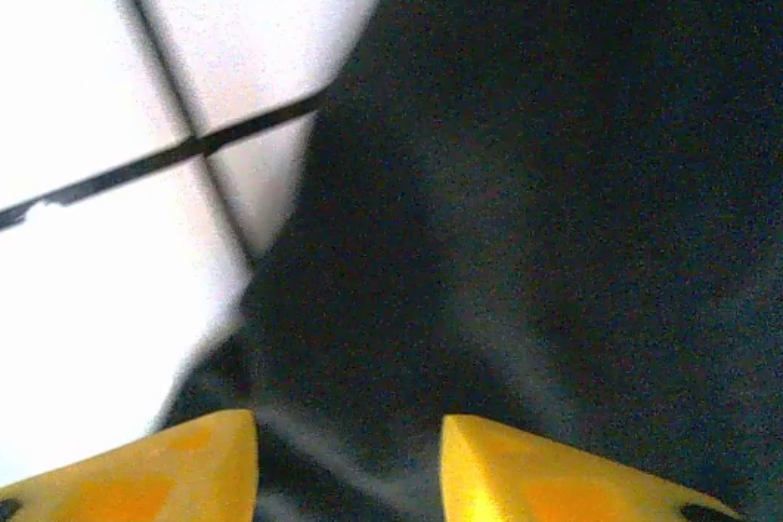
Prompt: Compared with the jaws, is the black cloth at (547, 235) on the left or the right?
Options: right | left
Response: right

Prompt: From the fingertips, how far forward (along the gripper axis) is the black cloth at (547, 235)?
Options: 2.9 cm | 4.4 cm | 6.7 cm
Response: 4.4 cm

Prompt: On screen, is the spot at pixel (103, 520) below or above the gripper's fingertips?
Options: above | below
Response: below

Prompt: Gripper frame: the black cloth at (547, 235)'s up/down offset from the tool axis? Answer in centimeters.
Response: 1.4 cm up

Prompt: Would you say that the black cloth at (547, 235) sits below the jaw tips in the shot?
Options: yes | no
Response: no

